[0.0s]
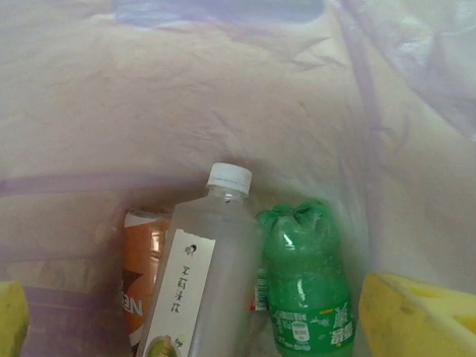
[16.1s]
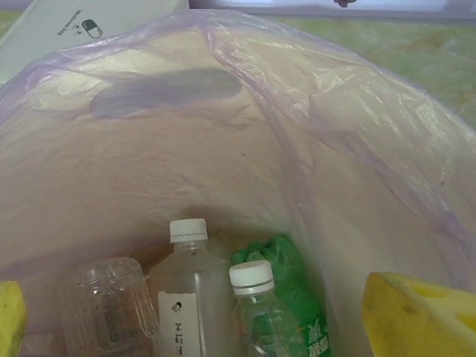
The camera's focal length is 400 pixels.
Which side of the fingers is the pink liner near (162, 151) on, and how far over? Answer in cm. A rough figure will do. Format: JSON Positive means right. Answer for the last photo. {"right_cm": -2}
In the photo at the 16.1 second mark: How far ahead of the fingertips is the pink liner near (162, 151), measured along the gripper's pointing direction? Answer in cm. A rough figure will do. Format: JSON {"value_cm": 18}
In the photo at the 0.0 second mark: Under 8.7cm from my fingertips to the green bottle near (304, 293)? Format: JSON {"value": false}
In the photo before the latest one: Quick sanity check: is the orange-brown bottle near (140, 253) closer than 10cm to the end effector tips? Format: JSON {"value": false}
